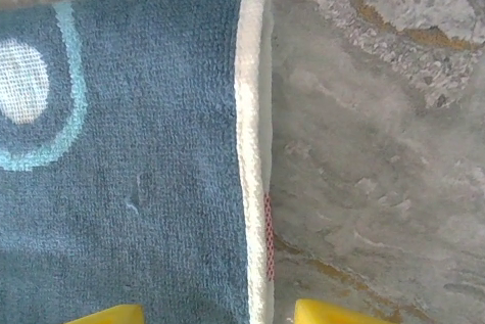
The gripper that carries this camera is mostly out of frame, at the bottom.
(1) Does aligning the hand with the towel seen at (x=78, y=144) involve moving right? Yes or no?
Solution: no
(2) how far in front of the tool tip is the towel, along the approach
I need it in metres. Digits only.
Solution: 0.050
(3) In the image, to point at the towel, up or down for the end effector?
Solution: up
